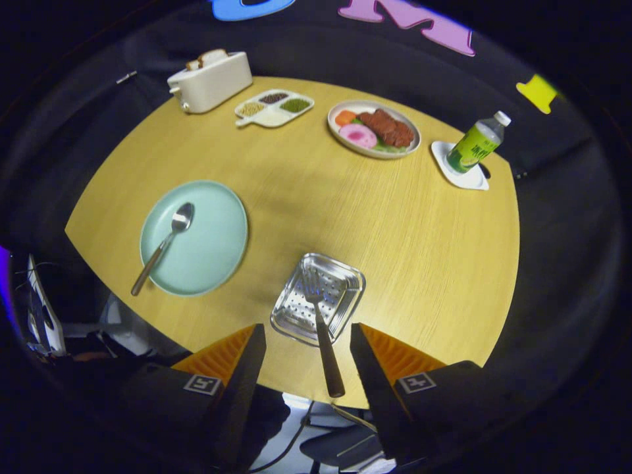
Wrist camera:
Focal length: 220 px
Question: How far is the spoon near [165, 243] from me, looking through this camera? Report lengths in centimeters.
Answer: 29.6 cm

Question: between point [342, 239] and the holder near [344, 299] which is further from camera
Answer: Point [342, 239]

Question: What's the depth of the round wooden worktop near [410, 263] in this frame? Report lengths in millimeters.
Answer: 306 mm

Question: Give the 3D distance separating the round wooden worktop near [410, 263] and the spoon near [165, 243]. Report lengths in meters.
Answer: 0.395 m

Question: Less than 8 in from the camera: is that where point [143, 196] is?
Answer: No

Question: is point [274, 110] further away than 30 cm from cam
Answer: Yes

